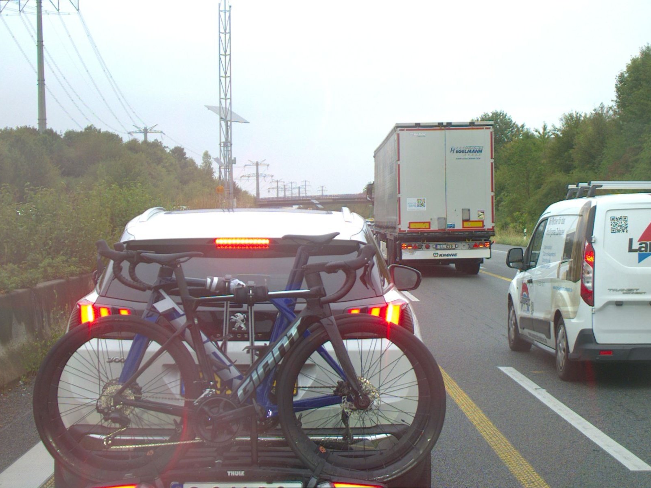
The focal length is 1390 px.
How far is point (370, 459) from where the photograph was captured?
564 cm

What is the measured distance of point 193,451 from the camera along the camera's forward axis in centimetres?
553

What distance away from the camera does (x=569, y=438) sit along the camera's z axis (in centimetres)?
979

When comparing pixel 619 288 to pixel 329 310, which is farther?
pixel 619 288

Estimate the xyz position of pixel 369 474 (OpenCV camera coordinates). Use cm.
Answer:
(18, 92, 561)

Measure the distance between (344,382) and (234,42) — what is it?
60.1 meters

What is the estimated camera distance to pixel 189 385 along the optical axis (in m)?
6.09

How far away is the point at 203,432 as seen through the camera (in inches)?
216

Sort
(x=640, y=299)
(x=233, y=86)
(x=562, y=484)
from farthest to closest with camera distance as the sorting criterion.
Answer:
1. (x=233, y=86)
2. (x=640, y=299)
3. (x=562, y=484)

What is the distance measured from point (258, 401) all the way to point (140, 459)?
1.73 feet

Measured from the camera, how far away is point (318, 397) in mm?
6109

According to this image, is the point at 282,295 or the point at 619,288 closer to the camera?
the point at 282,295

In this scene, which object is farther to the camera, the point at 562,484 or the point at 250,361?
the point at 562,484

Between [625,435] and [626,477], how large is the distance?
1.79 meters

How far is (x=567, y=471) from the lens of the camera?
8.51 metres

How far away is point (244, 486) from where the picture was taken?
17.8ft

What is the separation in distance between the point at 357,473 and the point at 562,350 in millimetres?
8717

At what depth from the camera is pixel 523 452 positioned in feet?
30.5

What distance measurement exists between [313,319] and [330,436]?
676mm

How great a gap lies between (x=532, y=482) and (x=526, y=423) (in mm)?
2410

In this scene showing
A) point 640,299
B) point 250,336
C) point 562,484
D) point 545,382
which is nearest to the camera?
point 250,336

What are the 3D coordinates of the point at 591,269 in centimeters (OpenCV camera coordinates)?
(237, 23, 1246)

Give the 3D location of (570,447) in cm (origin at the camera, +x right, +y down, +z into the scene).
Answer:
(166, 137, 946)
